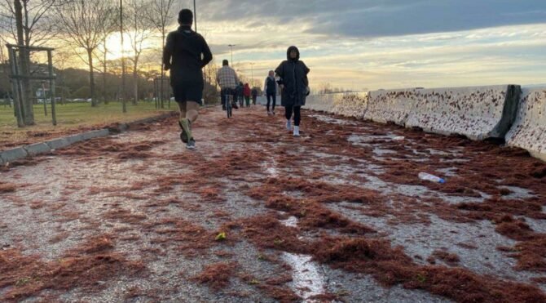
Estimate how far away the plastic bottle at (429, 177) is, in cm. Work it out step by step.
Endpoints: (417, 174), (444, 181)
Real size ~ 31.5 cm
Size in the image = sqrt((444 - 417)**2 + (181 - 174)**2) = 28 px
Focal length ~ 440 px
Depth = focal length * real size / size in the image = 440 * 31.5 / 28 = 495.0 cm
